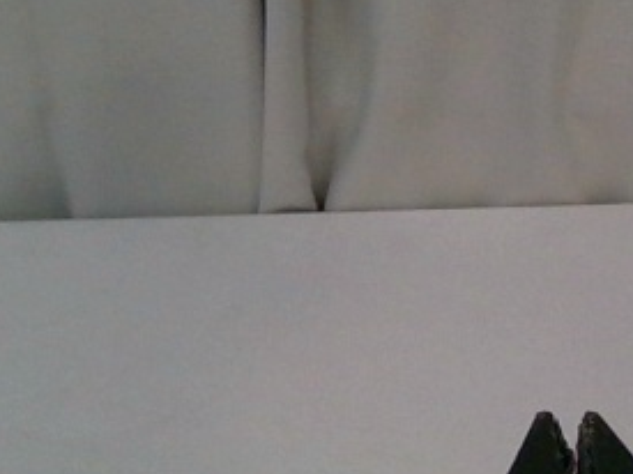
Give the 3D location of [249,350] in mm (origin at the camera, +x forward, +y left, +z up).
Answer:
(432, 29, -52)

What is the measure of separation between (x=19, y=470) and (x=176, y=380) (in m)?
0.07

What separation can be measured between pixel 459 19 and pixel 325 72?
0.07m

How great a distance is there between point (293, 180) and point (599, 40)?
17.9 cm

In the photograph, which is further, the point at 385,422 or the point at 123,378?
the point at 123,378

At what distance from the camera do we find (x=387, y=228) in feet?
1.68

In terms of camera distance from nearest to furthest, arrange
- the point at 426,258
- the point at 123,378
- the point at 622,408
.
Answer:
the point at 622,408, the point at 123,378, the point at 426,258

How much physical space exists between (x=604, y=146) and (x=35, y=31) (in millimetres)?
292

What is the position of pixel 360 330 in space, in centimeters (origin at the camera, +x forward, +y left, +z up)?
(43.8, -2.2, -4.4)

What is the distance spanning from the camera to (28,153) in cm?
51.2

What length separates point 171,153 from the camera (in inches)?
19.59

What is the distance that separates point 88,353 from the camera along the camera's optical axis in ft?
1.45

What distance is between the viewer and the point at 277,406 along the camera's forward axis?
1.307 feet

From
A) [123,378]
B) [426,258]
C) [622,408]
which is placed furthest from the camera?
[426,258]

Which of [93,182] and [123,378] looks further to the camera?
[93,182]

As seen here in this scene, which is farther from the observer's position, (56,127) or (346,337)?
(56,127)

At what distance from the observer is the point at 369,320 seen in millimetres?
442

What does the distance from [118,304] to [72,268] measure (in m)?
0.05

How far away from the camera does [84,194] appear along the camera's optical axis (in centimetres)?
52.5

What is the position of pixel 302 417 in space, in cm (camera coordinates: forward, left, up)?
(39.1, 0.5, -7.6)

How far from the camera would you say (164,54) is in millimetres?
452

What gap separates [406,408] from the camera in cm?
39.0

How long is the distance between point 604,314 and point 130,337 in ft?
0.74
